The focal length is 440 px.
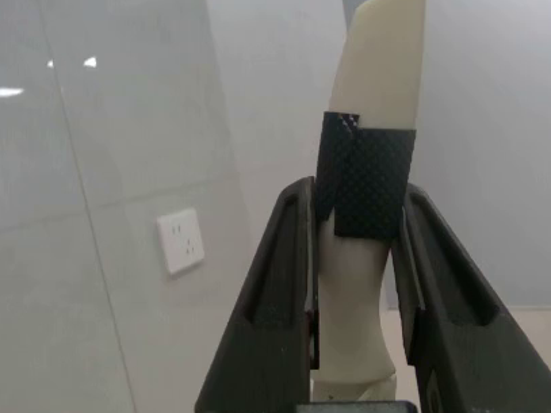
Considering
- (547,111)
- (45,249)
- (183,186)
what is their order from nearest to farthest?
(45,249)
(183,186)
(547,111)

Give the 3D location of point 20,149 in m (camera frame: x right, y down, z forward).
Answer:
(-0.246, -0.055, 0.454)

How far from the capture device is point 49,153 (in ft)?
1.58

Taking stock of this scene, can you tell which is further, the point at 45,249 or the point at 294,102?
the point at 294,102

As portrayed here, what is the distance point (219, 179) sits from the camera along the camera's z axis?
0.75 meters

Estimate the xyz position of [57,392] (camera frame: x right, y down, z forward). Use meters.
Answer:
(-0.222, 0.191, 0.469)

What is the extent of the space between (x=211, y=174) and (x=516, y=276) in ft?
5.48

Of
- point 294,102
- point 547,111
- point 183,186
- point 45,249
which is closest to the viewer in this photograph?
point 45,249

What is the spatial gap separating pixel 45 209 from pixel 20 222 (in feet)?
0.09

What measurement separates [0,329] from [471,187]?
71.13 inches

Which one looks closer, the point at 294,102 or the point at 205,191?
the point at 205,191

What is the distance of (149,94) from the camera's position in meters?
0.61

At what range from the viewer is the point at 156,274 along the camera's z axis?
0.61 m

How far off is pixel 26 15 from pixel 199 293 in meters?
0.42

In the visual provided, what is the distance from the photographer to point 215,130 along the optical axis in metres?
0.74

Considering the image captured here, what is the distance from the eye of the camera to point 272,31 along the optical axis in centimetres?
92.7

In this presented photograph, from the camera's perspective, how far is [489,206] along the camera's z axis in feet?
6.04

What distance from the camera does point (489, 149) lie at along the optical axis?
71.01 inches

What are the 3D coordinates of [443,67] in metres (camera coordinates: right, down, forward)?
(0.702, -0.584, 1.788)

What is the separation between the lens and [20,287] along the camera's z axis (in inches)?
17.73

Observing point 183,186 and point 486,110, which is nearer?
point 183,186

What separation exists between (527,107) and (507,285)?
30.48 inches

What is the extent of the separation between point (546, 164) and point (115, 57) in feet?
5.88
